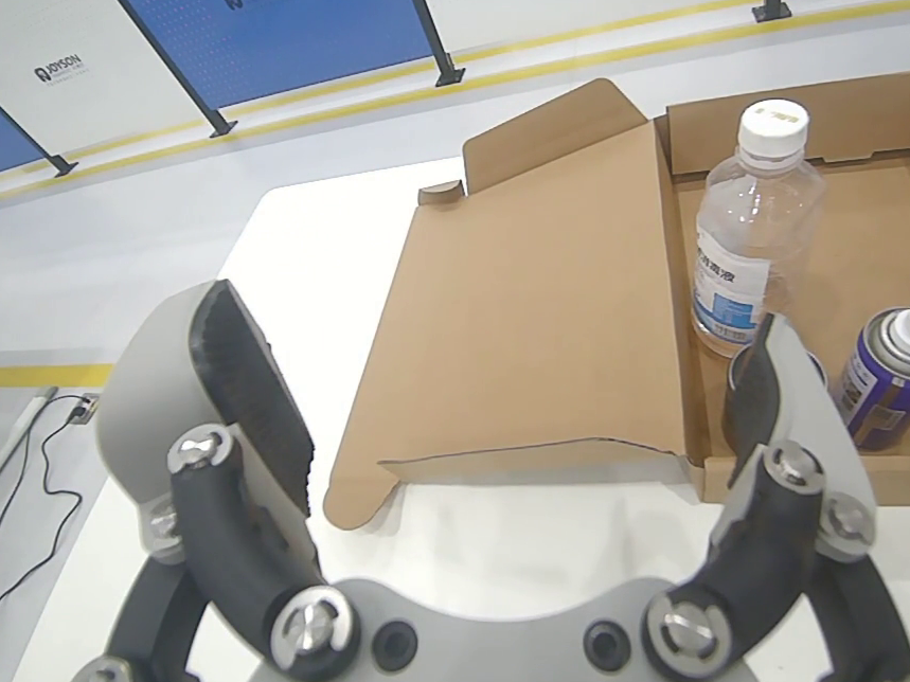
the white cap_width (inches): 1.2
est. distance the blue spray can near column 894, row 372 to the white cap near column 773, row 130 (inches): 5.1
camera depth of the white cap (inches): 9.2
